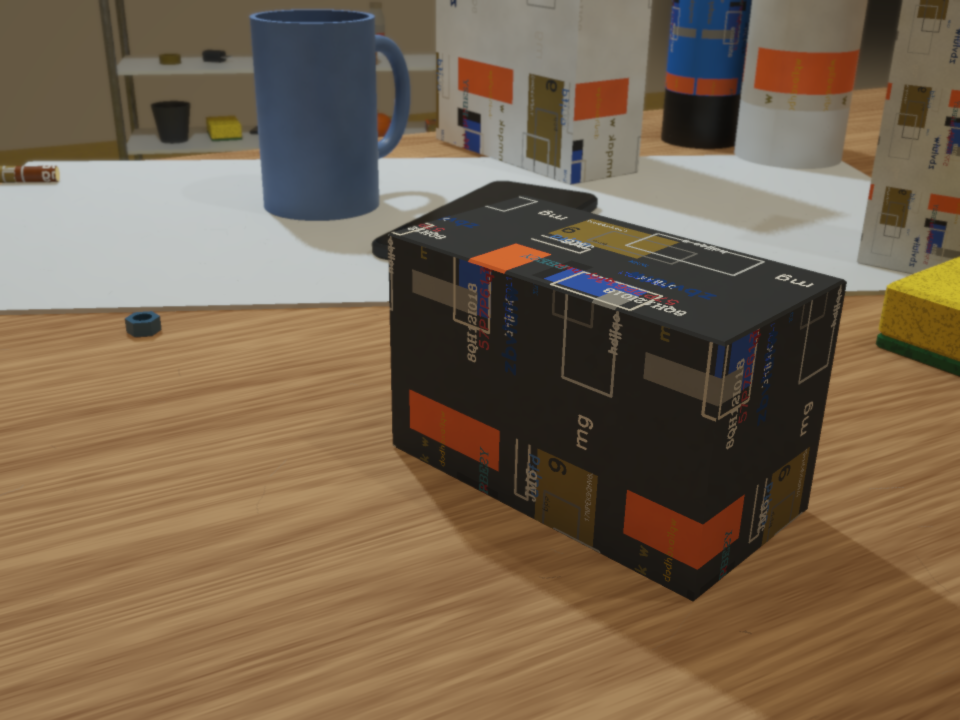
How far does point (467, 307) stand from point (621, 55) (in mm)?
403

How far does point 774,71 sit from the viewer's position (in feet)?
2.31

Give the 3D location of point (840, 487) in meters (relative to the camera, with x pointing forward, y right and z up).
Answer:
(0.340, 0.119, -0.042)

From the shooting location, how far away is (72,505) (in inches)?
12.74

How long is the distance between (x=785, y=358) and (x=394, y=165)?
0.48 metres

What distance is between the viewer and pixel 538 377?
29.9 centimetres

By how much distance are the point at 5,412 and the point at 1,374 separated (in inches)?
1.40

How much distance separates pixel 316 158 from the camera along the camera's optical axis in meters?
0.58

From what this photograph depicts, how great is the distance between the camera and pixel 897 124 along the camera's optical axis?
50.5cm

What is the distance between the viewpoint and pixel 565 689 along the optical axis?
0.25 meters

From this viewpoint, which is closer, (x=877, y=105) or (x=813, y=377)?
(x=813, y=377)

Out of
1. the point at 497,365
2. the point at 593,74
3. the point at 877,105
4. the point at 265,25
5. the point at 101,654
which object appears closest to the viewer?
the point at 101,654

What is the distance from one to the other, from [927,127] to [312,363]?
31.5 centimetres

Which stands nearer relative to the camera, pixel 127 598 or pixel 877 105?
pixel 127 598

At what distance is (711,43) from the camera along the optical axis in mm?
753

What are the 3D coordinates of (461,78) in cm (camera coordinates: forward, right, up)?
(74.5, -1.3, 20.3)

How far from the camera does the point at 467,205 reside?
59.8 centimetres
